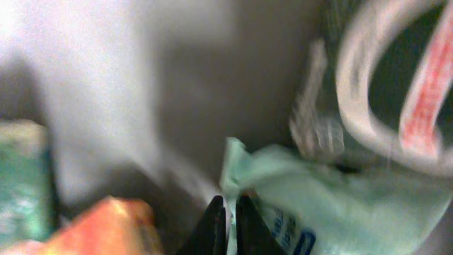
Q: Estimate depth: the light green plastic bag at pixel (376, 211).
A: 8.1 cm
